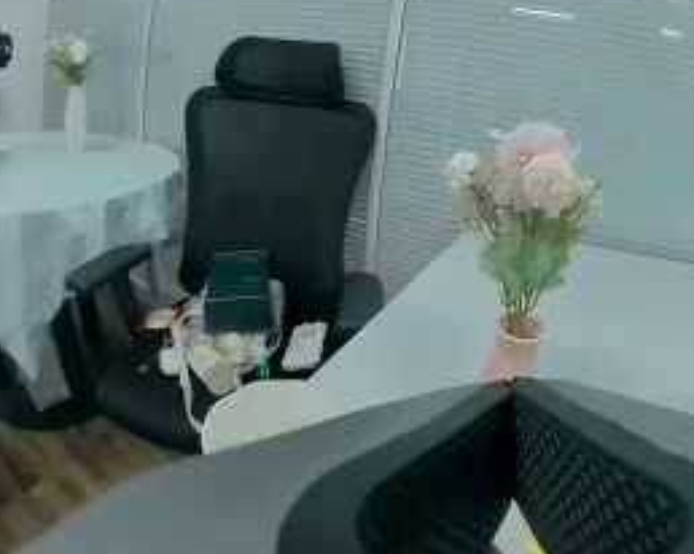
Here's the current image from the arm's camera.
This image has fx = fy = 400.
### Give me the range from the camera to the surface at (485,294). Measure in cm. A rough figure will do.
Roughly 66 centimetres.

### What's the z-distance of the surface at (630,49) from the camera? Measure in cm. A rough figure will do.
Roughly 66 centimetres.

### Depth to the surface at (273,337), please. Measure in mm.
Roughly 1047 millimetres.

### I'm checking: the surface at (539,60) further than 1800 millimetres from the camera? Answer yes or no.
No.

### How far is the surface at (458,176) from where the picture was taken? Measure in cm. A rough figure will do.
Roughly 36 centimetres.

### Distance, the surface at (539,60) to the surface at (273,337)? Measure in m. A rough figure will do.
Roughly 0.92 metres.

